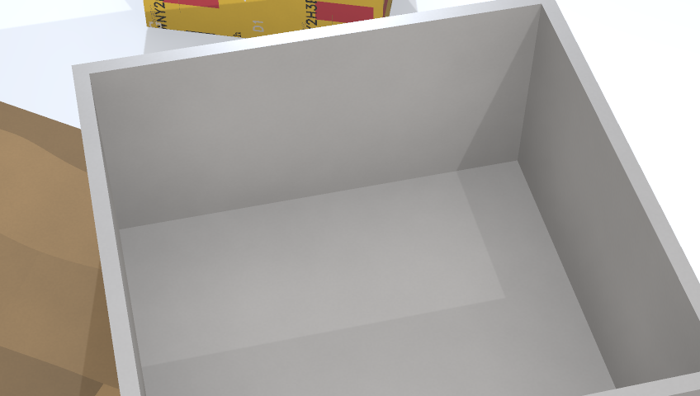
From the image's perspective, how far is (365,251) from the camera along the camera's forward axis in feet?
1.403

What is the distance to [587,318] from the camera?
0.410m

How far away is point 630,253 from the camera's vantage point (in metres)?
0.364

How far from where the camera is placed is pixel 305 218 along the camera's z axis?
1.432 feet

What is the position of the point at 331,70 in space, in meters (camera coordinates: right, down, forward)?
(-0.006, -0.038, 0.401)

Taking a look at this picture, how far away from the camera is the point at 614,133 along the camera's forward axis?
1.202 ft

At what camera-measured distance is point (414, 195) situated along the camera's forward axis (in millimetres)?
443

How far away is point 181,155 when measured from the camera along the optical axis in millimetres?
414

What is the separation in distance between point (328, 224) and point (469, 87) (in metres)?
0.064

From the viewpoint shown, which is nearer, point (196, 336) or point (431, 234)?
point (196, 336)

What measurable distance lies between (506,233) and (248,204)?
0.277 ft

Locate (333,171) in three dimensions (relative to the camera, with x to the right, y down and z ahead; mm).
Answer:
(-6, -9, 436)

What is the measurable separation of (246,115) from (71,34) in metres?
0.121

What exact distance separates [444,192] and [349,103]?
0.169ft

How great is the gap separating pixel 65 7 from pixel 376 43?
6.38 inches

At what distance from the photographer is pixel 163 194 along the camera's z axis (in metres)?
0.425

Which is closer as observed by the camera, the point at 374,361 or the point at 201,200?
the point at 374,361

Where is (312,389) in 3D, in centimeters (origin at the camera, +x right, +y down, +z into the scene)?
(-1.1, 5.6, 39.4)

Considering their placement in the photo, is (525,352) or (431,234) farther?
(431,234)

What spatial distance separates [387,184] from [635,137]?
0.297 ft

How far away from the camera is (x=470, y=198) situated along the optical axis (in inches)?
17.43
